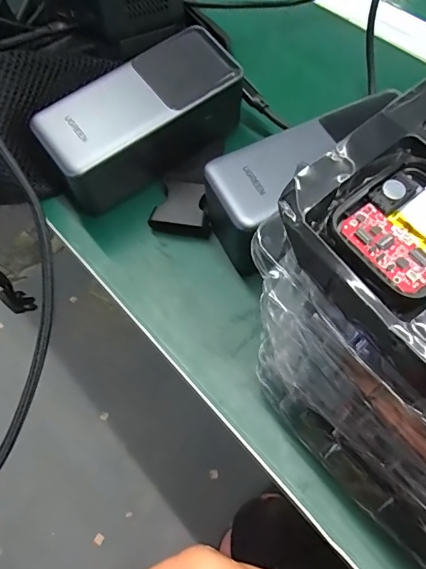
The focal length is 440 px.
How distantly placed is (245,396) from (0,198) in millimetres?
206

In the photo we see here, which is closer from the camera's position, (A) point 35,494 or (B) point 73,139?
(B) point 73,139

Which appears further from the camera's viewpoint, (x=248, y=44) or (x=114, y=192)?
(x=248, y=44)

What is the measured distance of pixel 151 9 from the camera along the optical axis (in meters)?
0.318

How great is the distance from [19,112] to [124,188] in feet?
0.263

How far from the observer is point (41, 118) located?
0.845 feet

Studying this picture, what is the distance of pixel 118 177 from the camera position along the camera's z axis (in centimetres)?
27.4

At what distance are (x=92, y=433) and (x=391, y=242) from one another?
0.894m

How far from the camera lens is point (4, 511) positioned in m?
0.828

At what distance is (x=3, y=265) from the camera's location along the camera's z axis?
103.9 centimetres

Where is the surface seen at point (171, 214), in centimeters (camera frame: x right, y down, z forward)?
(-2.6, -4.4, 27.5)

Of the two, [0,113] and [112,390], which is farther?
[112,390]

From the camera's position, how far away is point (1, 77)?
0.860 ft

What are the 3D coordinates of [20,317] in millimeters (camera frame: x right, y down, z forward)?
(-443, 75, 1003)

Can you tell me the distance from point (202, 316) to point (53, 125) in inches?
5.62

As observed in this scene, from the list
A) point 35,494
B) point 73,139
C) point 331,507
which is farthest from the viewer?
point 35,494

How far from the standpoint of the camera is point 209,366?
24.3cm

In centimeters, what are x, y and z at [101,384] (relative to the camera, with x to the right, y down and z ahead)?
(-23.6, 21.1, 92.4)

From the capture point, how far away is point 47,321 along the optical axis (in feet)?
0.681

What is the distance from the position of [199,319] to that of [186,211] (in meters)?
0.070

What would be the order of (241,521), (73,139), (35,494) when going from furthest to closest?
(35,494) → (241,521) → (73,139)

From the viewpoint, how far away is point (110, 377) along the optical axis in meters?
0.931

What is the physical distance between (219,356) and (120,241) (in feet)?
0.340
